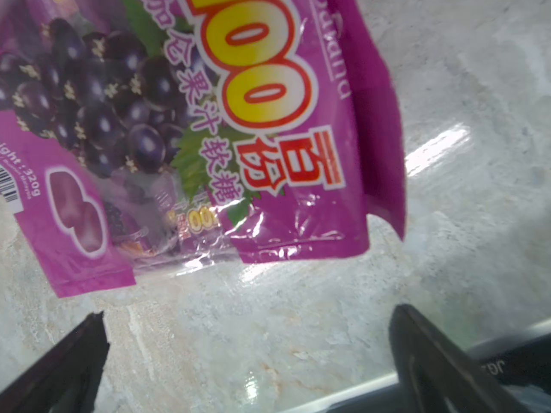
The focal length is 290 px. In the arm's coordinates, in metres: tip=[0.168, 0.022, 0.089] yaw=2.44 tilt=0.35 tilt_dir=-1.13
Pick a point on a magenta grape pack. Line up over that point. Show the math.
Magenta grape pack: at (151, 49)
Going straight down, the gripper lands at: (282, 214)
Error right in the image ~ -0.031 m
Error up in the image ~ 0.081 m
Image right, in the arm's axes = (cos(yaw), sin(yaw)) = (cos(2.44), sin(2.44)) = (-0.764, 0.645)
Image up, in the arm's axes = (-sin(yaw), cos(yaw)) = (-0.645, -0.764)
Move = error right * image right + error up * image up = -0.031 * (-0.764, 0.645) + 0.081 * (-0.645, -0.764) = (-0.029, -0.082) m
New position = tip + move = (0.168, 0.022) + (-0.029, -0.082) = (0.139, -0.060) m
Distance to move = sqrt((-0.029)**2 + (-0.082)**2) = 0.087 m
Lined up before moving (within 0.02 m)? 0.087 >= 0.02, so no
